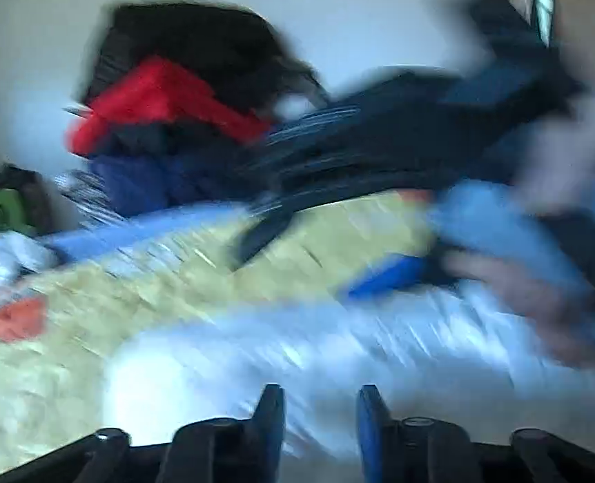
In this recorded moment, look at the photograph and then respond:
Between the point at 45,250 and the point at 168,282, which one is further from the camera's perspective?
the point at 45,250

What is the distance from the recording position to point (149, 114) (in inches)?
59.61

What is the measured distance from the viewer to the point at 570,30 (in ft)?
10.420

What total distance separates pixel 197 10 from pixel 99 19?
0.753 meters

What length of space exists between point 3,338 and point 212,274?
0.234 meters

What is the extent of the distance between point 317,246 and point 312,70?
165.7cm

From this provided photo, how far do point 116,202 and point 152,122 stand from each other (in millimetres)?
263

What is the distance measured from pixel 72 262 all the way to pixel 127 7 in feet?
4.119

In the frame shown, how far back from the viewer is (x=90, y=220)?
1618mm

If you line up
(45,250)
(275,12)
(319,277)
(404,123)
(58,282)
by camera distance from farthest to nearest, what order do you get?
(275,12) > (45,250) > (58,282) > (319,277) > (404,123)

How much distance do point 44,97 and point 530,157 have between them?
2629 mm

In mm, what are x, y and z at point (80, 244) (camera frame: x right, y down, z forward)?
(-362, 2, 809)

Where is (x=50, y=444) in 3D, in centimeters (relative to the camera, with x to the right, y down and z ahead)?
(-16.0, 12.7, 28.5)

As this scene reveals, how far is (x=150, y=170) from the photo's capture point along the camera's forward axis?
148.4cm

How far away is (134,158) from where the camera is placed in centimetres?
151.2

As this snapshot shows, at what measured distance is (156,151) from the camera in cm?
147.3

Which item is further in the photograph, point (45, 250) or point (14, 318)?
point (45, 250)

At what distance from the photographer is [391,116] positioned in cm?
18.8

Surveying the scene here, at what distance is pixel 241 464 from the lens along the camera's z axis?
92mm

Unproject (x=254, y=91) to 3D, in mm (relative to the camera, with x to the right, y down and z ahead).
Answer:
(-147, -507, 1690)

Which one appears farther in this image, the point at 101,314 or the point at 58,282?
the point at 58,282

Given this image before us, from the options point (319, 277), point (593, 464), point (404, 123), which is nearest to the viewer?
point (593, 464)

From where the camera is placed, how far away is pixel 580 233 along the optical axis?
0.527 ft
